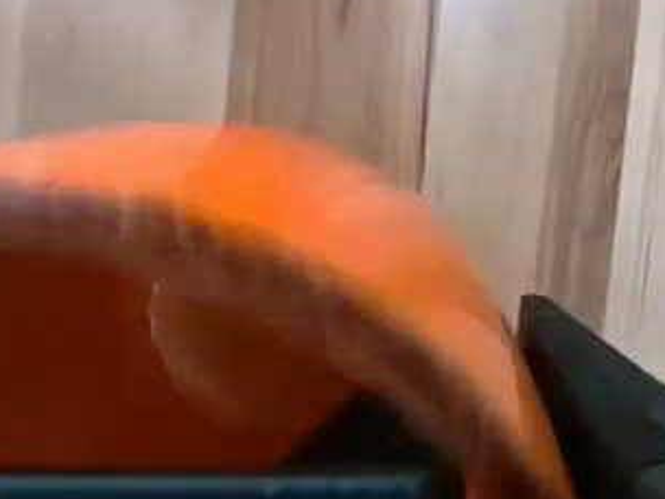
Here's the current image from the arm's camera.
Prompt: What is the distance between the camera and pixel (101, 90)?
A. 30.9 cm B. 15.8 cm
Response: B. 15.8 cm

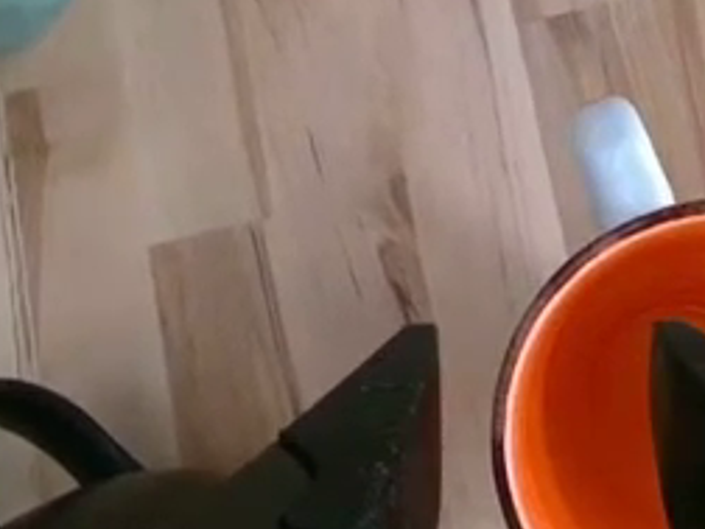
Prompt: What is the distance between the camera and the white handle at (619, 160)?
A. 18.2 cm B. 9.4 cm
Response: A. 18.2 cm

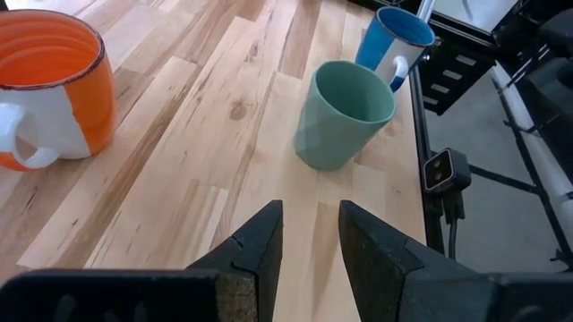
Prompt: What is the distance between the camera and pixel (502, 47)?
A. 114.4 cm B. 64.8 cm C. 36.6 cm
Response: B. 64.8 cm

